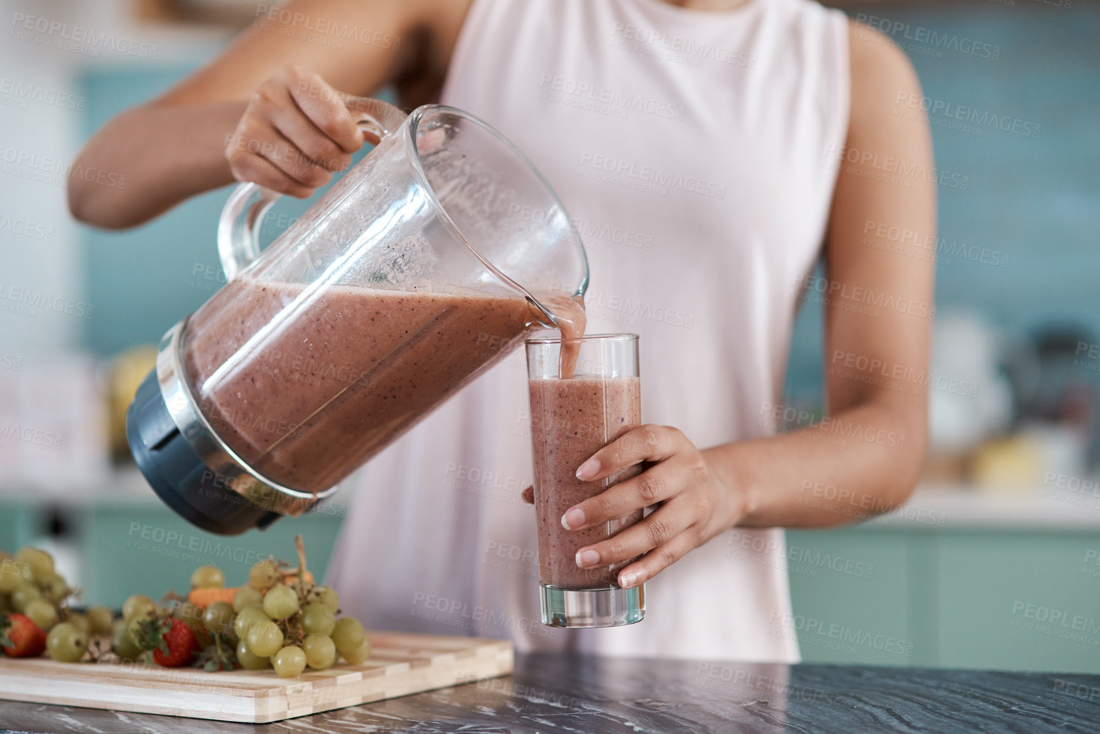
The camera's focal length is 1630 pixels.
### Give me the range from the camera to the tall drinking glass seen at (561, 446). Use mm. Leave out the unit.
824

### Less than 2000mm from the camera: is that where the red strawberry seen at (167, 640) is?
yep

### dist the red strawberry seen at (167, 640) to the tall drinking glass seen at (561, 446)? Use mm. Leave out the unit.
253

### Length of the straight line joining the bunch of green grape seen at (291, 624) and the glass pitcher seen at (354, 318)? Use mm. Leave out the unit.
192

### Which is closer to where the photo was taken from, the glass pitcher seen at (354, 318) or the point at (489, 590)?
glass pitcher seen at (354, 318)

